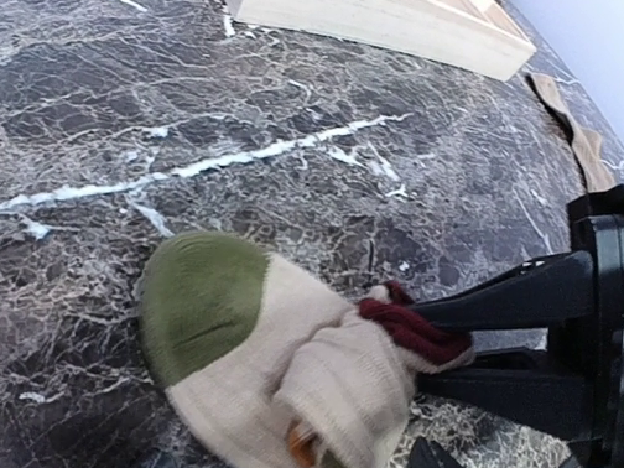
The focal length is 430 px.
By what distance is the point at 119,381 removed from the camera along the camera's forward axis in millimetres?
123

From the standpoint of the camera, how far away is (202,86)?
0.206 meters

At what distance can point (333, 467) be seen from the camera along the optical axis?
4.52 inches

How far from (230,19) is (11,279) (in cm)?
20.7

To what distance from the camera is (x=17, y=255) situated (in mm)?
126

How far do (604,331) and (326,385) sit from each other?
0.085 meters

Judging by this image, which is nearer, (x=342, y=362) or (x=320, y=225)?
(x=342, y=362)

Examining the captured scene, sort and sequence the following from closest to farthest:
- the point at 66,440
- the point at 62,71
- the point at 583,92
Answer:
the point at 66,440, the point at 62,71, the point at 583,92

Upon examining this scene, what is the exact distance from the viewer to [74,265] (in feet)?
0.441

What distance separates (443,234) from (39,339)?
0.663 ft

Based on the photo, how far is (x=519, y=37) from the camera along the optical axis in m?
0.364

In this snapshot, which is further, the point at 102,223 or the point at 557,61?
the point at 557,61

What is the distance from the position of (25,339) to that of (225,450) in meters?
0.075

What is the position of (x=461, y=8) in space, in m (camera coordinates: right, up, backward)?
(0.144, 0.214, -0.349)

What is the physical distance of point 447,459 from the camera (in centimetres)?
7.8

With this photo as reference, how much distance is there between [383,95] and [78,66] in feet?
0.625

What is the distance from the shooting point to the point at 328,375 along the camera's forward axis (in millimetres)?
121

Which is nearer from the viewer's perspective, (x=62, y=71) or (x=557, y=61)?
(x=62, y=71)

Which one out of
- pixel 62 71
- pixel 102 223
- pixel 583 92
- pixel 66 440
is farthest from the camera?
pixel 583 92

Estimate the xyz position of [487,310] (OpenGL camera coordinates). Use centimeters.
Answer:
(5.6, -2.4, -12.6)

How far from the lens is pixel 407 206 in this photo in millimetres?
228

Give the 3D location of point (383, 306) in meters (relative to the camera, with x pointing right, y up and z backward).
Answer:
(0.025, -0.025, -0.144)

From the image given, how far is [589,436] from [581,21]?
892mm
